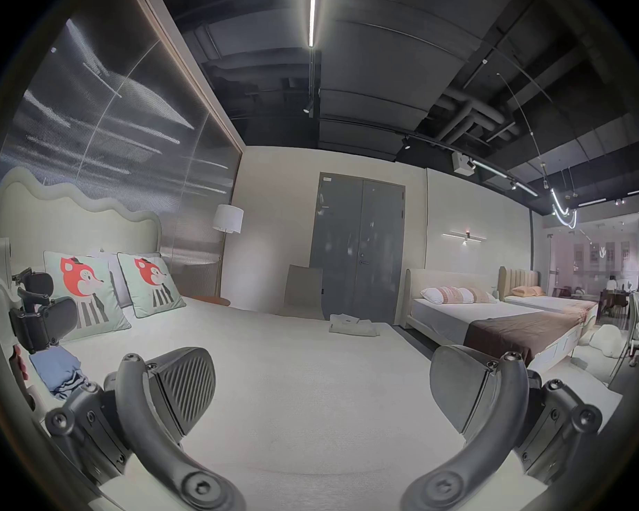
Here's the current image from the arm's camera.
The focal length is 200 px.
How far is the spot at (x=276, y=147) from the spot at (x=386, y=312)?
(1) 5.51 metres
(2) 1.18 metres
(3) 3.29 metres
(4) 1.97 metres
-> (3)
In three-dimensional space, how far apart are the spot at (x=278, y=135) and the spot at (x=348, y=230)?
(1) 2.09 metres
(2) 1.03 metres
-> (1)
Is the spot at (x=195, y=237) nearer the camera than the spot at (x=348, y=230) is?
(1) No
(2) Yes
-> (2)
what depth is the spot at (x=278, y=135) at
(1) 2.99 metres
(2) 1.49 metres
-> (1)
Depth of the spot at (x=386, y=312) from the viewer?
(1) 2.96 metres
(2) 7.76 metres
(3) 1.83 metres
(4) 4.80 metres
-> (1)
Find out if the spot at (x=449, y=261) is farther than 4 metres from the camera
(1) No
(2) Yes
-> (1)
